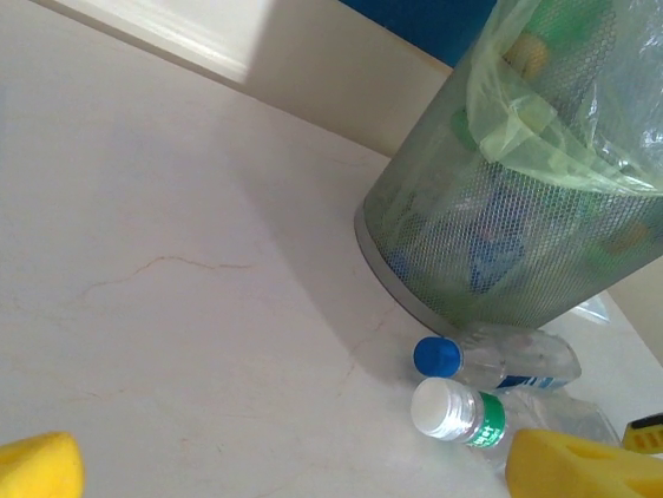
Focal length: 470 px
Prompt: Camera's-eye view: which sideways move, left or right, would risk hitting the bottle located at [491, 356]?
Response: right

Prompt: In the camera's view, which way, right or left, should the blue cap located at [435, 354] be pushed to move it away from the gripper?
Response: right

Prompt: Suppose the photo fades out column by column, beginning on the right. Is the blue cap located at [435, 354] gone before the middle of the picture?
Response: yes

